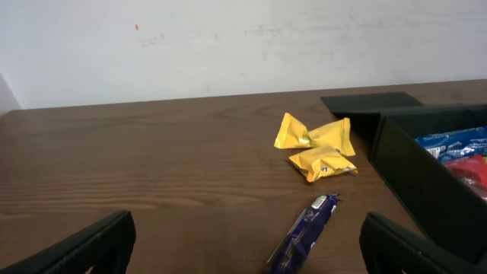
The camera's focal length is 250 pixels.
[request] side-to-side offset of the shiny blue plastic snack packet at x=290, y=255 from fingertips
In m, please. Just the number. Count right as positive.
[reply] 0.04
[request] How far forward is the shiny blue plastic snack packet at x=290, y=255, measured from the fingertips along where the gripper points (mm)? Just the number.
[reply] 88
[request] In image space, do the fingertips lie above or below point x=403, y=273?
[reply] above
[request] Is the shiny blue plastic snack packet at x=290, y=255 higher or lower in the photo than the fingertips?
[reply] lower
